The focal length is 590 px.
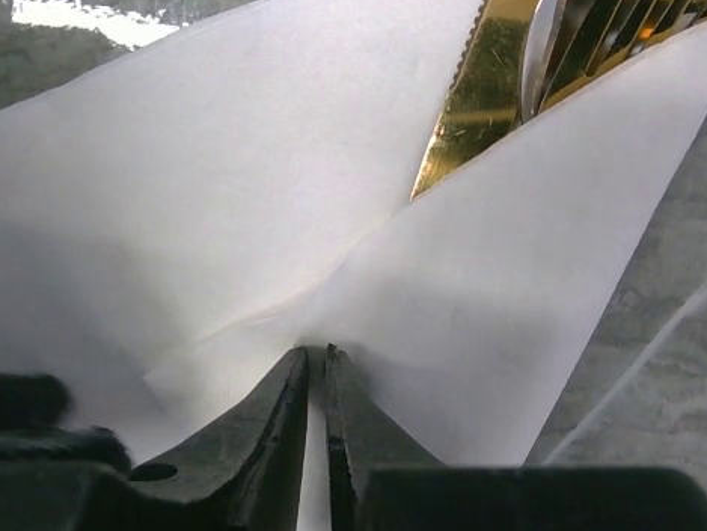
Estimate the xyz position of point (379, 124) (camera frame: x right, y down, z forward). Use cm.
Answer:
(0.6, -3.2, 13.6)

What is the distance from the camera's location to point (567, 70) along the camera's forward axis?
127 mm

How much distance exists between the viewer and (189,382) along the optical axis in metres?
0.155

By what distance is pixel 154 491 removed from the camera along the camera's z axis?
2.53 inches

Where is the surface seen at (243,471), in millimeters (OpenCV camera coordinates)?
(-15, 28, 78)

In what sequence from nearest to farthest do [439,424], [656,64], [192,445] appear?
1. [192,445]
2. [656,64]
3. [439,424]

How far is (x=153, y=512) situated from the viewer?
42mm

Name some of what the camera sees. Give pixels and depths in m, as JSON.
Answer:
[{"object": "paper napkin", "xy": [219, 189], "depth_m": 0.143}, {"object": "utensils", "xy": [596, 23], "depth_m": 0.124}]

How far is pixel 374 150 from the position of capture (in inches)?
5.41

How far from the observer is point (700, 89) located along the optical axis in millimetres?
126

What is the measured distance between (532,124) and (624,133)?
1.9 cm

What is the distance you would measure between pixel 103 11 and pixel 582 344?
137 mm

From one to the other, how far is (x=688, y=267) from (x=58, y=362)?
16.1 cm

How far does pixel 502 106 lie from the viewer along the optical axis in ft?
0.427

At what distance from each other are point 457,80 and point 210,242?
69 mm

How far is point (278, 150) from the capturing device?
5.49 inches

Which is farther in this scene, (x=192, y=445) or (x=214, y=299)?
(x=214, y=299)

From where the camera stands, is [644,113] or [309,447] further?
[309,447]
